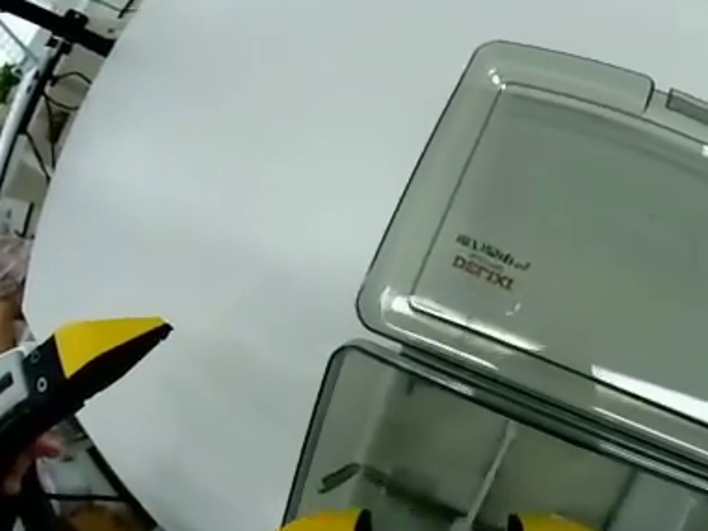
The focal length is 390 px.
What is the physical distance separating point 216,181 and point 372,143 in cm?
10.5

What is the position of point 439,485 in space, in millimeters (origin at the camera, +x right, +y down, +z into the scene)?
(30, 84, 131)

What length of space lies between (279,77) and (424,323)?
0.189 metres

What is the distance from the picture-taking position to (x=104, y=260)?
0.971 ft

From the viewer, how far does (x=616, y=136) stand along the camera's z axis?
106 millimetres

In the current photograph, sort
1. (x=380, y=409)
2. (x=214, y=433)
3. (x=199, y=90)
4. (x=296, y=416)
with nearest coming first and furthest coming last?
1. (x=380, y=409)
2. (x=296, y=416)
3. (x=214, y=433)
4. (x=199, y=90)

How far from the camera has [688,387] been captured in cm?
7.7

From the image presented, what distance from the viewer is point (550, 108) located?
118mm

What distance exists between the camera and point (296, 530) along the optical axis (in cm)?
8.2

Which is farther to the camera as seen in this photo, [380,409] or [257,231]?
[257,231]

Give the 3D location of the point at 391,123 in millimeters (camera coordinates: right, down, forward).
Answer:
(15, -67, 176)

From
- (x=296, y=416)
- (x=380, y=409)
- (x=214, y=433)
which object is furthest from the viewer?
(x=214, y=433)

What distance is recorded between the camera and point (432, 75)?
172mm

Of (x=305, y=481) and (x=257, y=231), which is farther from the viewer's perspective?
(x=257, y=231)

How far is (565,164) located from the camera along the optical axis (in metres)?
0.112

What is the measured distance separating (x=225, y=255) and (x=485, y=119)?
5.88 inches

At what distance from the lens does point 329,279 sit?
0.174m

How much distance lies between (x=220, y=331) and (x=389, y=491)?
0.120m

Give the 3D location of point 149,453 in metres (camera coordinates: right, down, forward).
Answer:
(-0.151, 0.120, 0.227)

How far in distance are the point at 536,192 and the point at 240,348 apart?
0.154 meters

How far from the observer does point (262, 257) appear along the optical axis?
196 mm

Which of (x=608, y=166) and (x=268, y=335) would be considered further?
(x=268, y=335)

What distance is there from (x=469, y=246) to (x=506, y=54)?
0.076 metres
